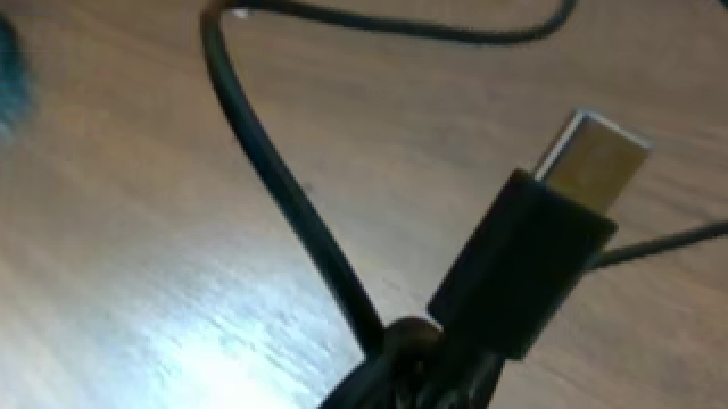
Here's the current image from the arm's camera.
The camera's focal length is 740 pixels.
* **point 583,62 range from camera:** 29.5 centimetres
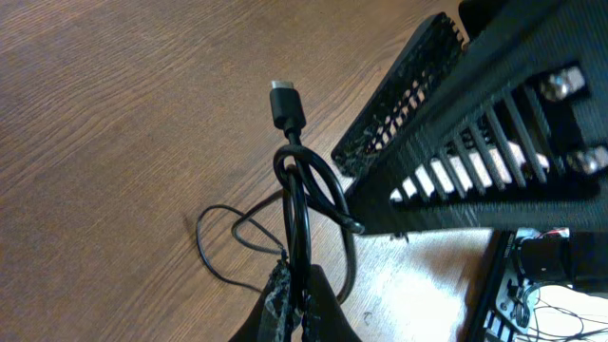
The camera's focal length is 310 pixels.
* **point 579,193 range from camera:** 7.8 centimetres
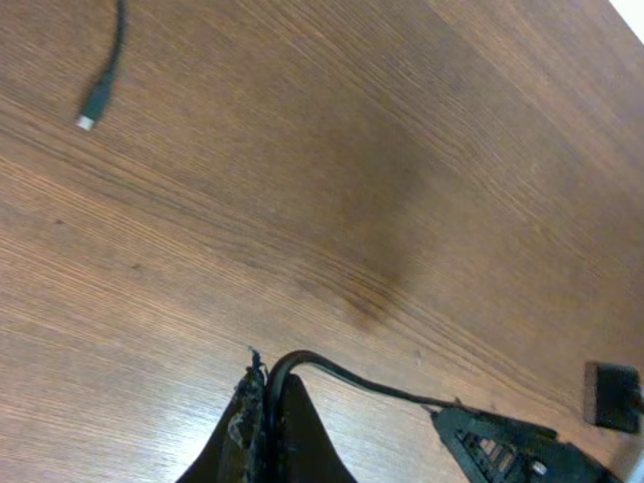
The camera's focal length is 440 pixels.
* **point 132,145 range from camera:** 29.7 centimetres
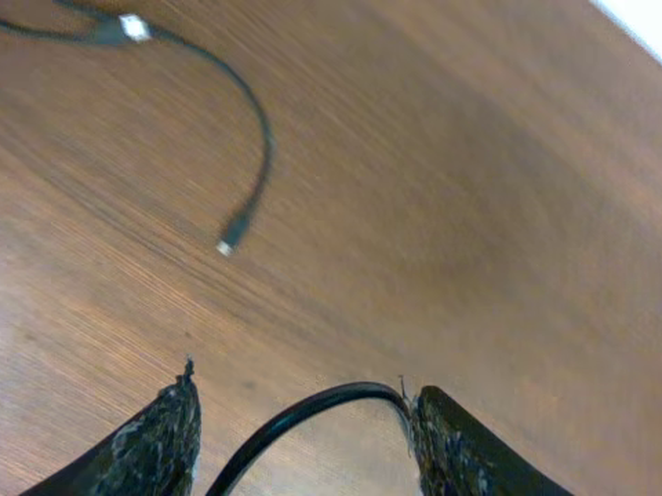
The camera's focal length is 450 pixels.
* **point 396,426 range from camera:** 36.4 centimetres
